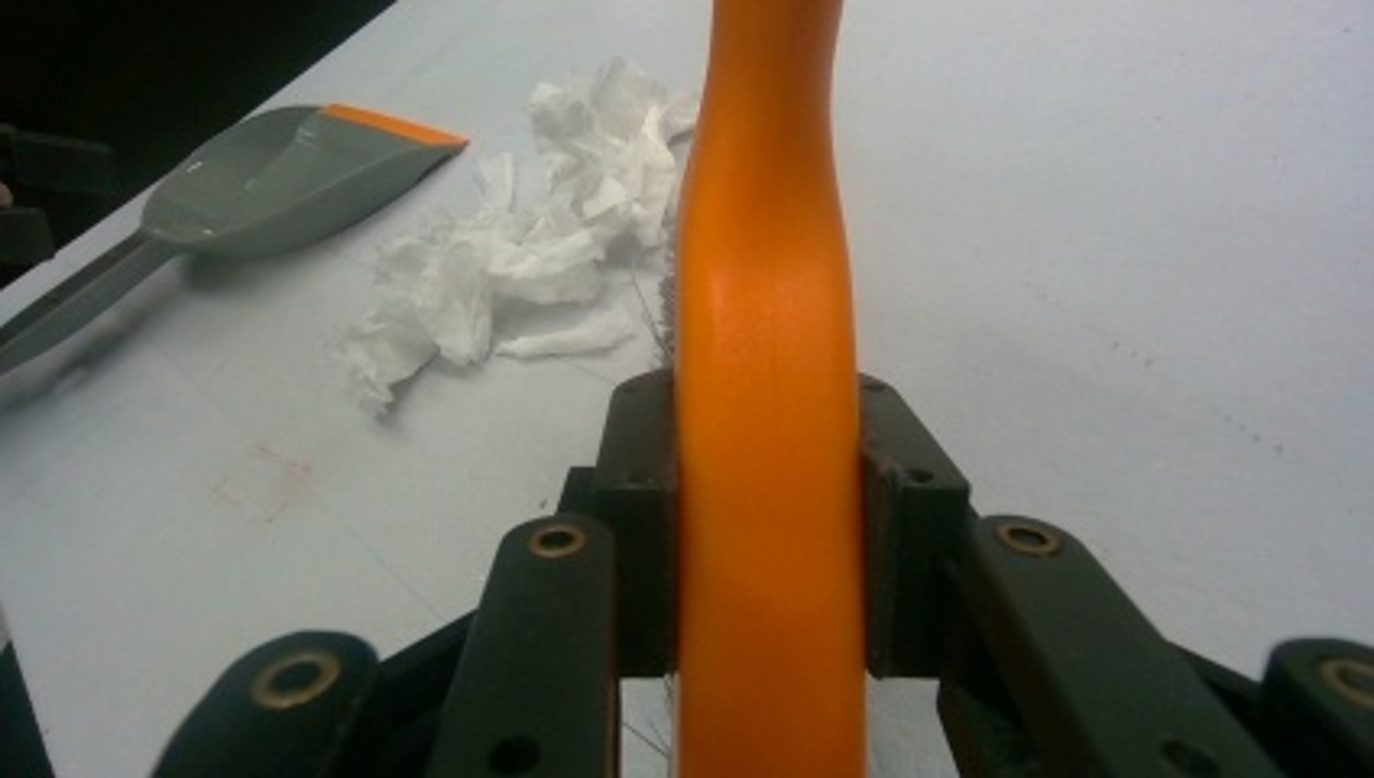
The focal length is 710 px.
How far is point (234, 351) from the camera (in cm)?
33.9
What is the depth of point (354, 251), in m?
0.361
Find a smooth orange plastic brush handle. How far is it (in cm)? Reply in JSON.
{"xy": [769, 646], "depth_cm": 7.6}
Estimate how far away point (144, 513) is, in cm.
28.5
